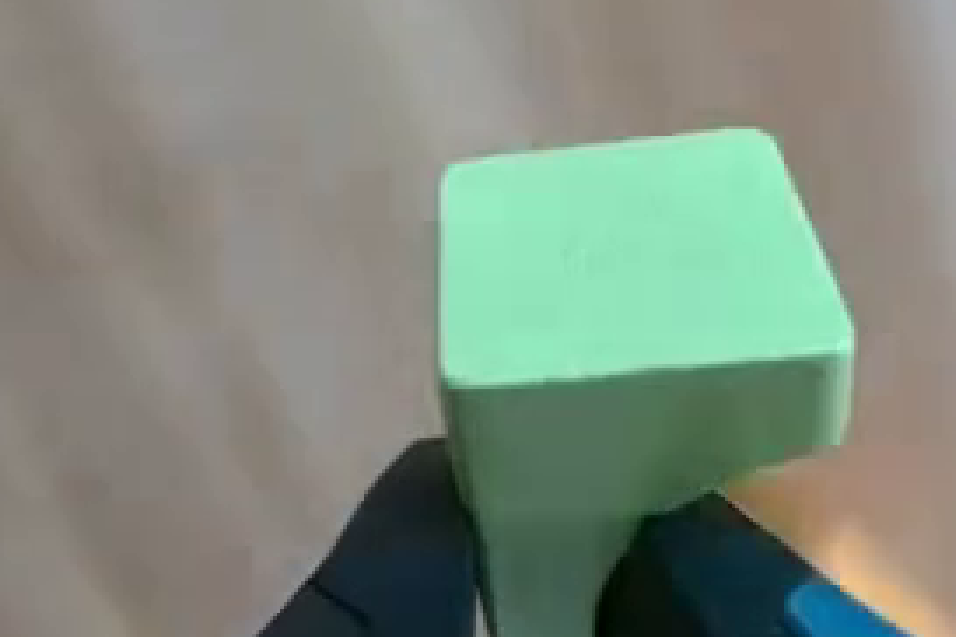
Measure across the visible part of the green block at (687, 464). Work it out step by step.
Real span ≈ 2.7 cm
Opposite edges: (460, 493), (832, 446)
Apparent span = sqrt((832 - 460)^2 + (493 - 446)^2) = 375 px
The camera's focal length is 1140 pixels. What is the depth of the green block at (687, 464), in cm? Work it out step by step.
Depth = focal length * real span / apparent span = 1140 * 2.7 / 375 = 8.2 cm
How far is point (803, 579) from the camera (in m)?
0.07
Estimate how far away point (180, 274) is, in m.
0.16
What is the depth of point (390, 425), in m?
0.18
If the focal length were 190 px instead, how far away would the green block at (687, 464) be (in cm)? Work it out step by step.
Depth = focal length * real span / apparent span = 190 * 2.7 / 375 = 1.4 cm
